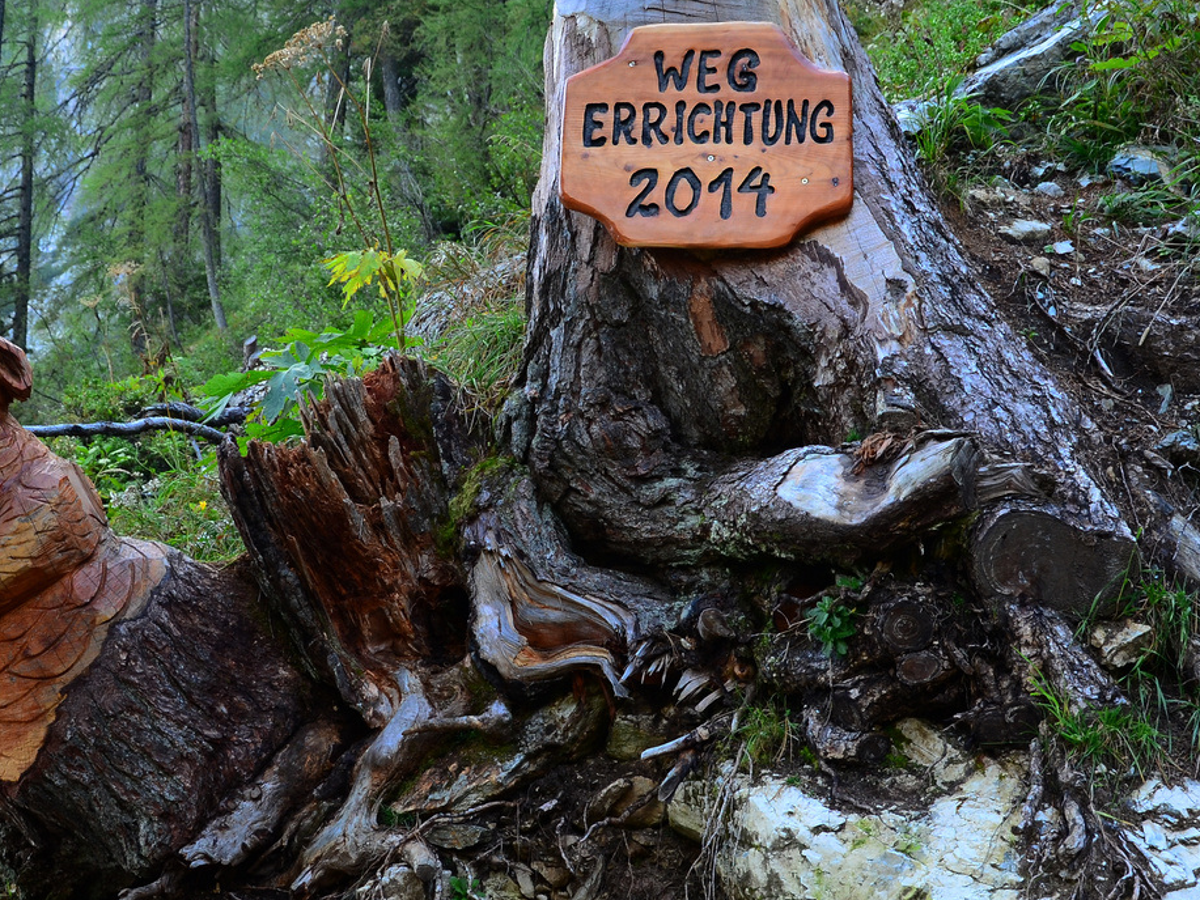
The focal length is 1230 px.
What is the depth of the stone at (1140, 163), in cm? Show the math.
Edge pixels: (1108, 164), (1172, 168)
Real span ≈ 24.6 cm
Span in the image = √((1172 - 1108)² + (168 - 164)²) = 64 px
Depth = focal length × real span / span in the image = 1230 × 24.6 / 64 = 472.8 cm
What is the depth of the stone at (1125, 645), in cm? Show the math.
Edge pixels: (1088, 640), (1153, 640)
Real span ≈ 16.0 cm
Span in the image = 1153 - 1088 = 65 px
Depth = focal length × real span / span in the image = 1230 × 16.0 / 65 = 302.8 cm
